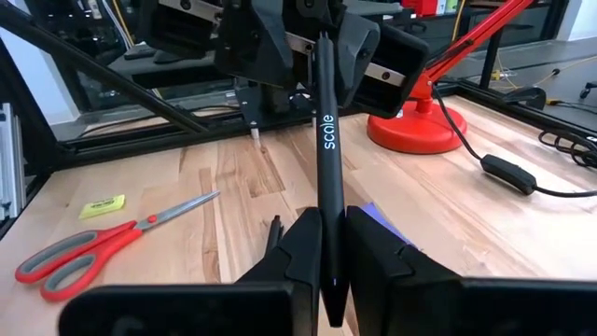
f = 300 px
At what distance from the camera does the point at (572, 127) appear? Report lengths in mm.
around 430 mm
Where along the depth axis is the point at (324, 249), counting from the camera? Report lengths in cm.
around 9.5 cm
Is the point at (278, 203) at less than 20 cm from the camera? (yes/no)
no
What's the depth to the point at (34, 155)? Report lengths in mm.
around 424 mm
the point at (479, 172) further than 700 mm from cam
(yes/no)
no
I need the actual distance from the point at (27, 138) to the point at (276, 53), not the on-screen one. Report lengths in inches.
around 17.5 in
